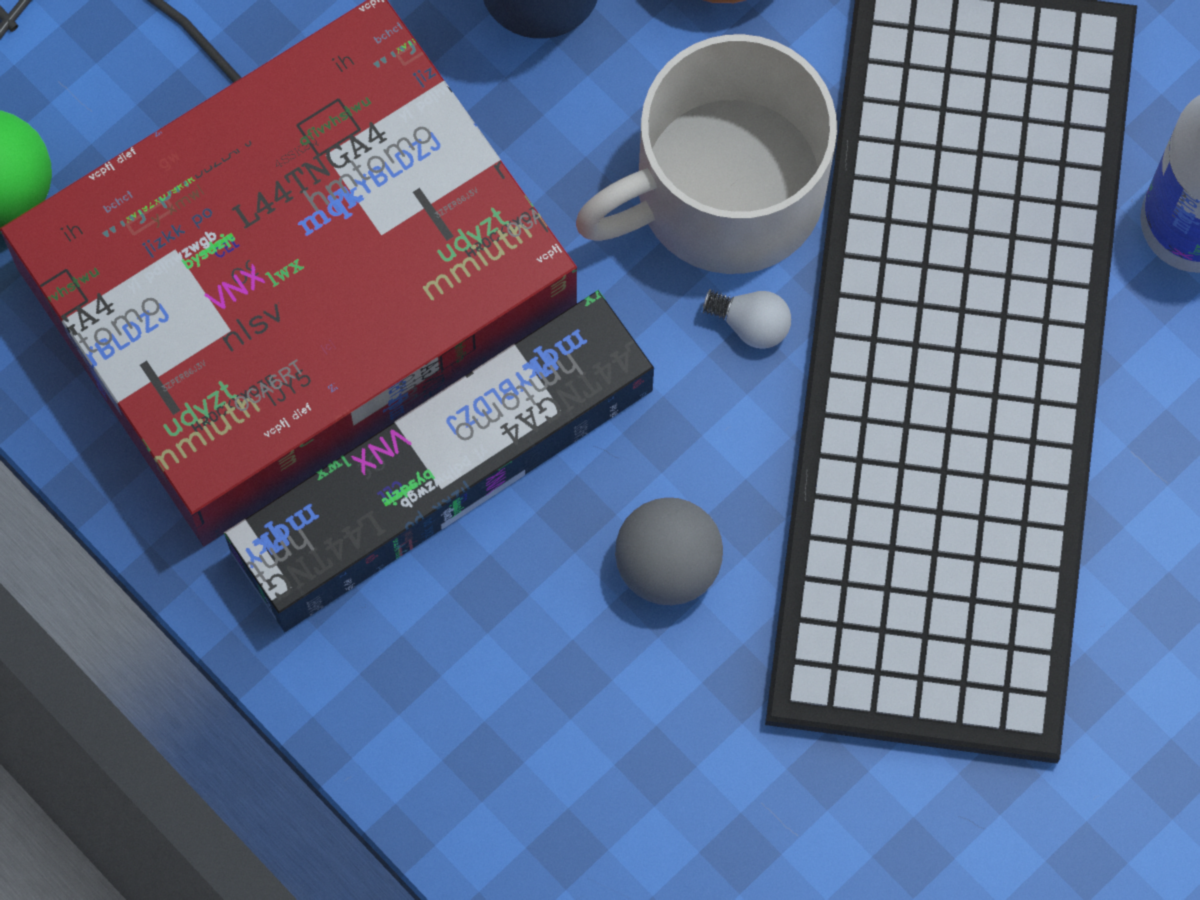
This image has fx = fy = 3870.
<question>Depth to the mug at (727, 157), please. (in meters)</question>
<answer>1.78</answer>
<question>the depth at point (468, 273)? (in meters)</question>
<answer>1.71</answer>
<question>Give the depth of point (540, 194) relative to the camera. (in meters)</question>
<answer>1.78</answer>
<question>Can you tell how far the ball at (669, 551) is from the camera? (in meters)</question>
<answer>1.69</answer>
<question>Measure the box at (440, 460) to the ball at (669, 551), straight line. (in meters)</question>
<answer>0.11</answer>
